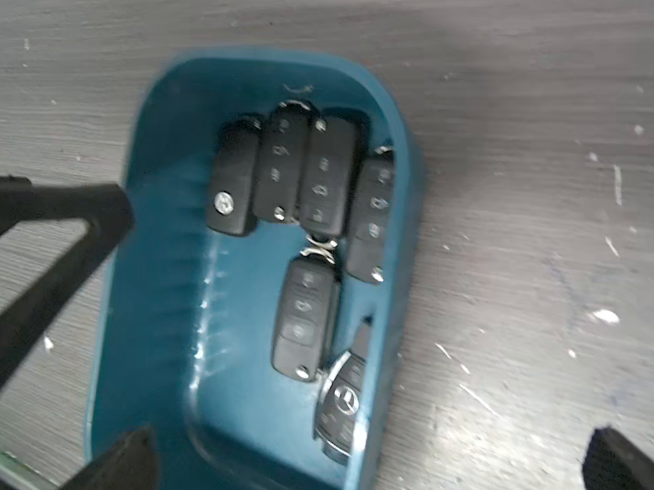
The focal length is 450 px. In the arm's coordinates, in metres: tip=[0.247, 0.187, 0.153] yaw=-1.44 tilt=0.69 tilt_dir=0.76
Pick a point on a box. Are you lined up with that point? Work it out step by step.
Box: pixel (230, 352)
Where the gripper would land if lowered vertically: (512, 326)
Error right in the picture ≈ -0.174 m
Error up in the picture ≈ -0.029 m
Picture right, in the arm's axes = (cos(yaw), sin(yaw)) = (cos(-1.44), sin(-1.44)) = (0.130, -0.991)
Picture up, in the arm's axes = (-sin(yaw), cos(yaw)) = (0.991, 0.130)
Move = error right · picture right + error up · picture up = -0.174 · (0.130, -0.991) + (-0.029) · (0.991, 0.130) = (-0.051, 0.169) m
New position = tip + move = (0.247, 0.187) + (-0.051, 0.169) = (0.196, 0.356) m
Distance to move = √((-0.051)² + 0.169²) = 0.177 m
Lined up (within 0.02 m)? 0.177 ≥ 0.02, so no
